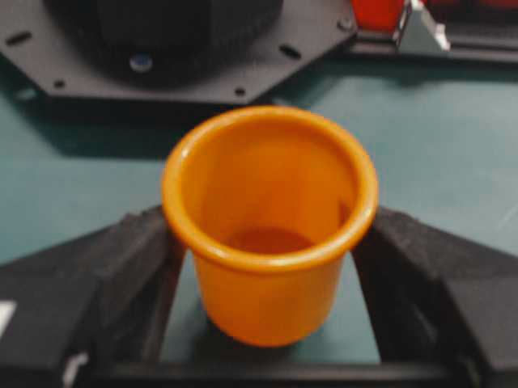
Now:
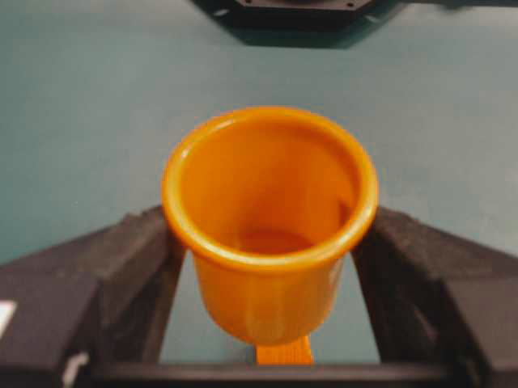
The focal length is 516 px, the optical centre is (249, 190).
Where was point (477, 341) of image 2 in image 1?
on the gripper
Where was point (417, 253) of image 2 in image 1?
on the gripper
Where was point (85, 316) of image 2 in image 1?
on the gripper
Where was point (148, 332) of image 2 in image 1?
on the gripper
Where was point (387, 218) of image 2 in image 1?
on the gripper
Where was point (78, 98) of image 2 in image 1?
out of view
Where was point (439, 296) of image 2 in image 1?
on the gripper
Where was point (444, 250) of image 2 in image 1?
on the gripper
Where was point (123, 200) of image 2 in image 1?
out of view
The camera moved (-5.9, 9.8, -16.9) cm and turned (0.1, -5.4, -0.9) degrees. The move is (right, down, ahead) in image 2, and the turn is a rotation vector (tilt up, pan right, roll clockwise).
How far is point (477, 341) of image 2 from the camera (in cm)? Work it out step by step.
Same point in image 1: it moves with the camera, so can't triangulate
Estimated depth ≈ 9.0 cm
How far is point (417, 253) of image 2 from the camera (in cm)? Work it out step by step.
Same point in image 1: it moves with the camera, so can't triangulate
Estimated depth ≈ 11.1 cm
